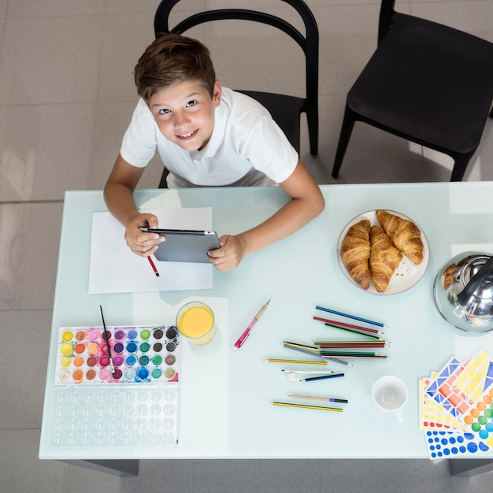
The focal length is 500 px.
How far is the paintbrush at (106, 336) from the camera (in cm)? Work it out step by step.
Edges: (101, 305), (113, 376)
Physical size across the line of sight ~ 15.8 cm
Apparent size = sqrt((113 - 101)**2 + (376 - 305)**2) = 72 px
Distance = focal length * physical size / apparent size = 500 * 15.8 / 72 = 109.7 cm
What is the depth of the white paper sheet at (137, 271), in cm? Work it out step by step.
Edges: (89, 271), (212, 267)
Physical size across the line of sight ~ 29.2 cm
Apparent size = sqrt((212 - 89)**2 + (271 - 267)**2) = 123 px
Distance = focal length * physical size / apparent size = 500 * 29.2 / 123 = 118.7 cm
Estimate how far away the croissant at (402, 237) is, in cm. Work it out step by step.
Edges: (376, 210), (422, 255)
Physical size across the line of sight ~ 14.3 cm
Apparent size = sqrt((422 - 376)**2 + (255 - 210)**2) = 64 px
Distance = focal length * physical size / apparent size = 500 * 14.3 / 64 = 111.7 cm
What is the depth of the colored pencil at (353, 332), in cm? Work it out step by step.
Edges: (325, 323), (381, 340)
Physical size across the line of sight ~ 12.8 cm
Apparent size = sqrt((381 - 325)**2 + (340 - 323)**2) = 59 px
Distance = focal length * physical size / apparent size = 500 * 12.8 / 59 = 108.5 cm
